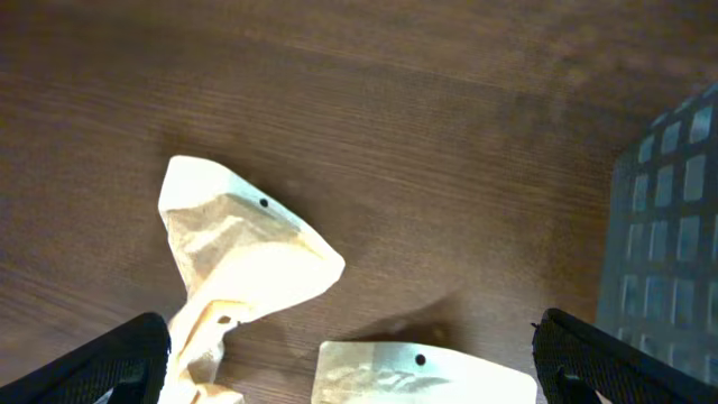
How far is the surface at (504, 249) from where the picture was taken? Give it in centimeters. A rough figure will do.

30 cm

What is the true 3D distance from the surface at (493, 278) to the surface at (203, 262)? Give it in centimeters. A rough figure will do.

22 cm

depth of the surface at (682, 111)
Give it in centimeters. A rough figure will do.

24 cm

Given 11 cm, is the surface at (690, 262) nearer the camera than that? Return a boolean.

false

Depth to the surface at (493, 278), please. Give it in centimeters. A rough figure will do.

29 cm

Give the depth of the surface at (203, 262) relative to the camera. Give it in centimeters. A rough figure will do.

25 cm

